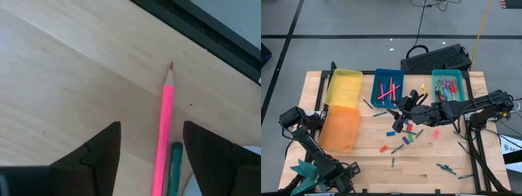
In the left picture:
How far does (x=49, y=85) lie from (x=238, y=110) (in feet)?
0.451

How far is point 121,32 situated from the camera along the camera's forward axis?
0.116 meters

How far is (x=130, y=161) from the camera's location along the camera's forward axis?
5.20 inches

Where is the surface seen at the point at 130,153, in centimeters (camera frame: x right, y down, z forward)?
(0.0, 4.1, 13.1)

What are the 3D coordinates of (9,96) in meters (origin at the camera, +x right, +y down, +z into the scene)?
(-0.082, -0.001, 0.121)

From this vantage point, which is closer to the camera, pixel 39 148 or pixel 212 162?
pixel 212 162

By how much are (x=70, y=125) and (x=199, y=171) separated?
8.8cm

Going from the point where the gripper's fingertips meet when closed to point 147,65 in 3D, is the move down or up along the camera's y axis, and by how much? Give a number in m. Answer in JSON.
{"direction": "up", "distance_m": 0.042}

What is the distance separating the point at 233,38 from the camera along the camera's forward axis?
11.8cm

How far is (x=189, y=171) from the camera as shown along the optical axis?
0.135 meters

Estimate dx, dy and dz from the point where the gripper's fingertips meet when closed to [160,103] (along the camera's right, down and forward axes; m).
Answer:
(0.007, -0.016, 0.017)

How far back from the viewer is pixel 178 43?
119 millimetres

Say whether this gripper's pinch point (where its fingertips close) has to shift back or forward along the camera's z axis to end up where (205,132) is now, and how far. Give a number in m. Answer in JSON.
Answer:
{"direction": "back", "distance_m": 0.023}

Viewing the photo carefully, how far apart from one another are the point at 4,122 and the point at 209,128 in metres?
0.147

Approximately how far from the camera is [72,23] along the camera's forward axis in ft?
0.375

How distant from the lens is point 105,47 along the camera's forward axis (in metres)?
0.118

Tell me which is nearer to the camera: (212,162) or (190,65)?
(212,162)

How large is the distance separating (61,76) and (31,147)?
56mm

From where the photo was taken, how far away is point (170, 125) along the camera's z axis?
0.128 metres

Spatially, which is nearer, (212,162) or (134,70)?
(212,162)

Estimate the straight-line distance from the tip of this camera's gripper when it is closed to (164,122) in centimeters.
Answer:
2.0

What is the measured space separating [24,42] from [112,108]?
7.1 centimetres

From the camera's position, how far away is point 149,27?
4.58 inches

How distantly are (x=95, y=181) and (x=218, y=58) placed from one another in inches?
4.42

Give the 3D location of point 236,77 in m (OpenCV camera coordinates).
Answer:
(0.077, -0.015, 0.124)
